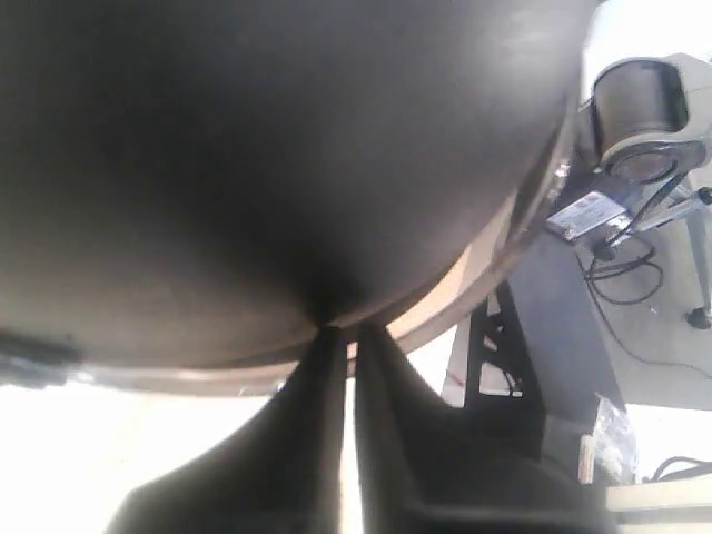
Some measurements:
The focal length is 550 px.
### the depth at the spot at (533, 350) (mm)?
Approx. 505 mm.

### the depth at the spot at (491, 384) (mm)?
Approx. 535 mm.

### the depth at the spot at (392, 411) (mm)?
Approx. 79 mm.

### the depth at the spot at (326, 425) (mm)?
Approx. 77 mm.

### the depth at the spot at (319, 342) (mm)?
Approx. 103 mm.

